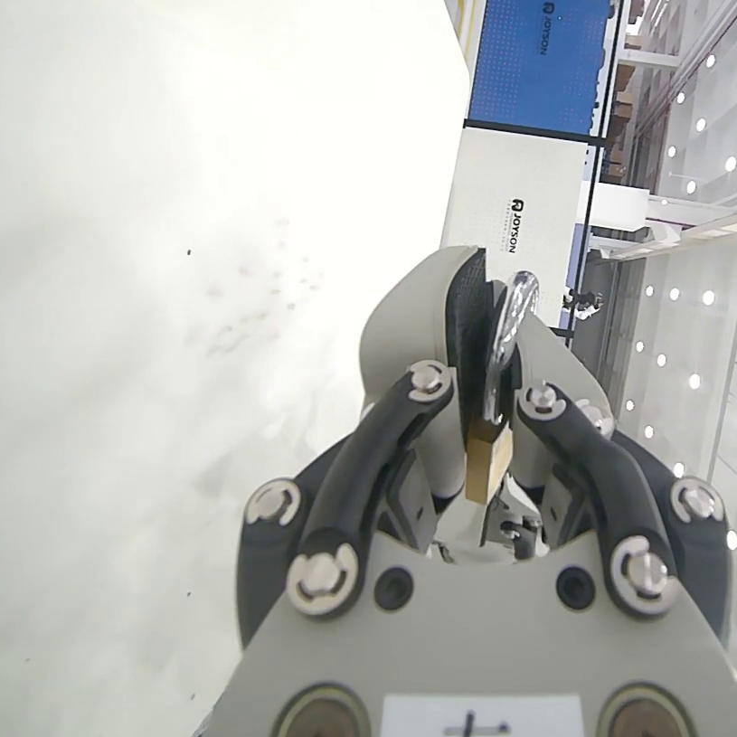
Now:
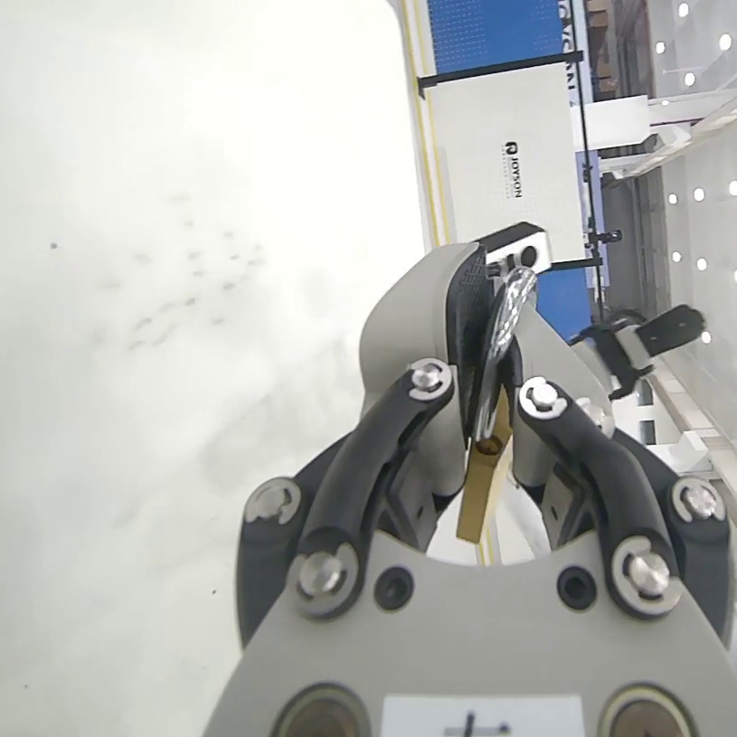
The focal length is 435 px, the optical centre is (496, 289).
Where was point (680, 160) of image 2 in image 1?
[665, 257]
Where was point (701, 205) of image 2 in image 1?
[673, 305]
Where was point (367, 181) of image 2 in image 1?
[410, 224]
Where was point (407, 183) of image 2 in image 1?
[436, 229]
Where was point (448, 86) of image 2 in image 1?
[476, 132]
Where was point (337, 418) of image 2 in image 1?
[325, 443]
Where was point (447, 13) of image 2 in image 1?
[492, 66]
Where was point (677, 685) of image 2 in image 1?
on the gripper
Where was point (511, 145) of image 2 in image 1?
[518, 202]
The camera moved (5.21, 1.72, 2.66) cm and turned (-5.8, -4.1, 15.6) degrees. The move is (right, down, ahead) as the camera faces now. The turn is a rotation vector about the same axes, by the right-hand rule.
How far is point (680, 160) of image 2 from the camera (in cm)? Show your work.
Match in image 1: (665, 257)
Lens distortion: small
Without the rotation = (665, 257) rotated by (5.8, 4.1, -15.6) degrees = (683, 160)
Shift in x = 683 − 680 = 3 px, too small to triangulate
Depth by eye ≈ 671.8 cm
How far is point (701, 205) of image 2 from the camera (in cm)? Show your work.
Match in image 1: (673, 305)
Lens distortion: small
Without the rotation = (673, 305) rotated by (5.8, 4.1, -15.6) degrees = (703, 207)
Shift in x = 703 − 701 = 2 px, too small to triangulate
Depth by eye ≈ 650.5 cm
